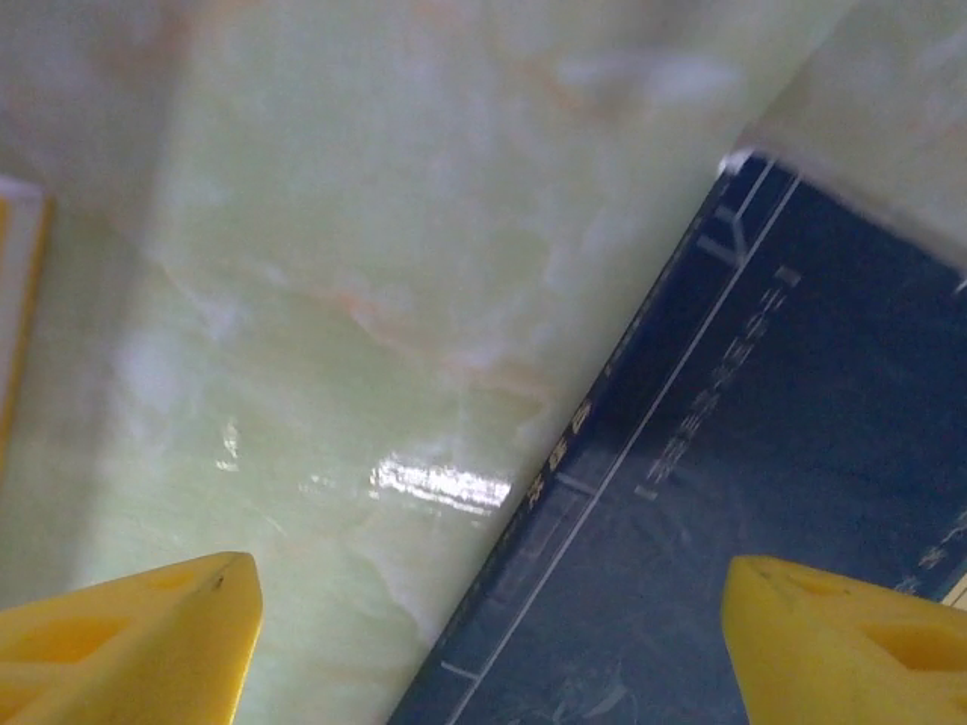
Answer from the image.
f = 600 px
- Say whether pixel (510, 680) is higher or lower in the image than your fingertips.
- Lower
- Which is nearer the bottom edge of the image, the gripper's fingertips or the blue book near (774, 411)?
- The gripper's fingertips
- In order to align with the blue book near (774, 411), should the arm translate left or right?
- Right
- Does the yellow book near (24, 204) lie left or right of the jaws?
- Left
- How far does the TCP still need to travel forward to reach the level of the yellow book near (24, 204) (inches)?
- 0.9 in
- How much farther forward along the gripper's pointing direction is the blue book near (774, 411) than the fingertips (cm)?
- 2.3 cm
